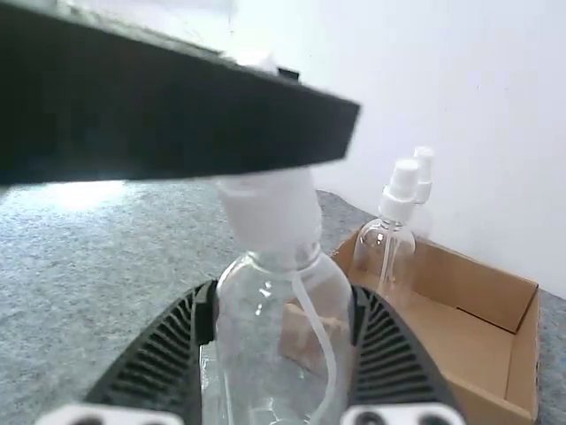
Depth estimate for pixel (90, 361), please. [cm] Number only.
27.0
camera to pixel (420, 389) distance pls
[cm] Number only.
8.3
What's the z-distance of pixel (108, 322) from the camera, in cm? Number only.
30.3
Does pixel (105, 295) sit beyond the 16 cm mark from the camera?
yes
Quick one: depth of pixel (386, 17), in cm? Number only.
46.9
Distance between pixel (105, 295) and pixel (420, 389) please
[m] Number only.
0.306
